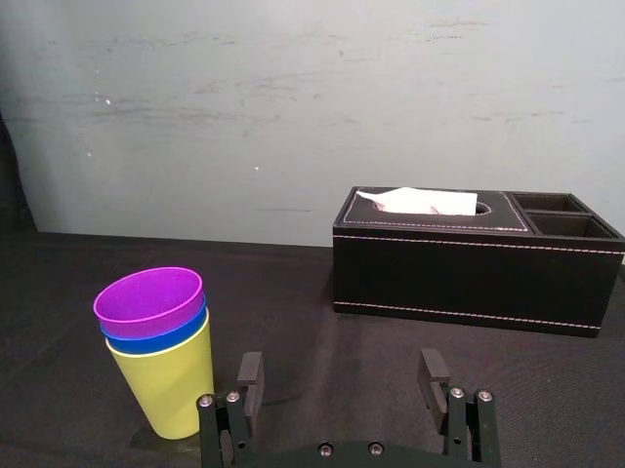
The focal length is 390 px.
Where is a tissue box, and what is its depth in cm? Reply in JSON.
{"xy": [530, 263], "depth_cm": 32.2}
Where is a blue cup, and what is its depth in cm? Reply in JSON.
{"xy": [157, 343], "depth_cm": 21.9}
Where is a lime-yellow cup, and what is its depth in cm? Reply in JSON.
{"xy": [166, 379], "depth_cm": 23.1}
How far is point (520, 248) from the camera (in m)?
0.319
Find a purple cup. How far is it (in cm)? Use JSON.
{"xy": [148, 302], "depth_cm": 26.4}
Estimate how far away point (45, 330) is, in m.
0.383
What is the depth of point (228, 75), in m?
0.723
